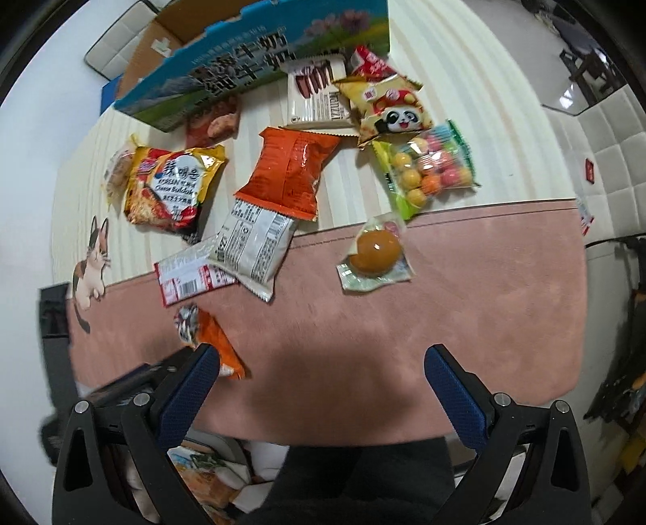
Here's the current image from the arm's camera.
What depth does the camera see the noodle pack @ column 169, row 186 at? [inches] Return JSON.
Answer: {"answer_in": 9.5}
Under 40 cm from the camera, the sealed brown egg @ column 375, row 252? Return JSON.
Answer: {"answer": true}
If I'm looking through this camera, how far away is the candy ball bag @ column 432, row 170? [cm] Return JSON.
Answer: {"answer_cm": 18.2}
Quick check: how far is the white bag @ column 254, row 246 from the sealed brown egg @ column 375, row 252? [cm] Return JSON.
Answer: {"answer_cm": 11.0}
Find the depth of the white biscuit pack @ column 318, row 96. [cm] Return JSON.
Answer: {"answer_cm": 20.4}
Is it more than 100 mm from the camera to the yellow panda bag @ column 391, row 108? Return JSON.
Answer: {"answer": true}
